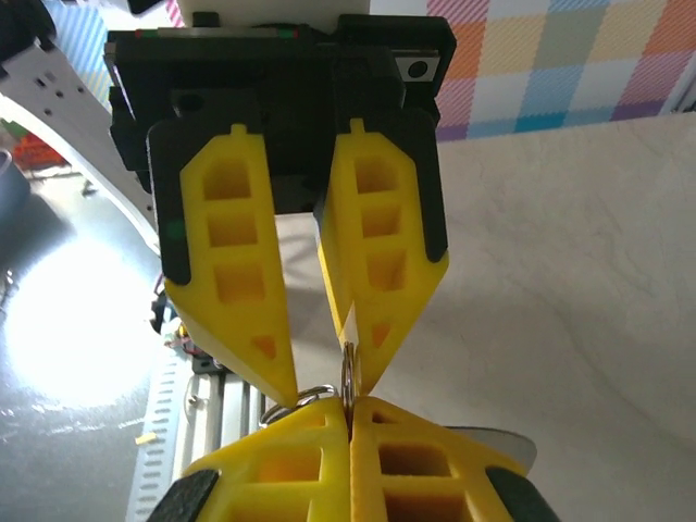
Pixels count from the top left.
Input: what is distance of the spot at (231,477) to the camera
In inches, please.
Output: Roughly 2.4 in.
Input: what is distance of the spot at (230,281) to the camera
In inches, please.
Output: Roughly 3.9 in.
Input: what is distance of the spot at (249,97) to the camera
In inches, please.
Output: Roughly 4.2 in.
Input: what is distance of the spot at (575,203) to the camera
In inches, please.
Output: Roughly 23.7 in.
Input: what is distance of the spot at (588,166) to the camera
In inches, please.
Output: Roughly 25.3 in.
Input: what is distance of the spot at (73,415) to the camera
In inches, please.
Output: Roughly 18.9 in.
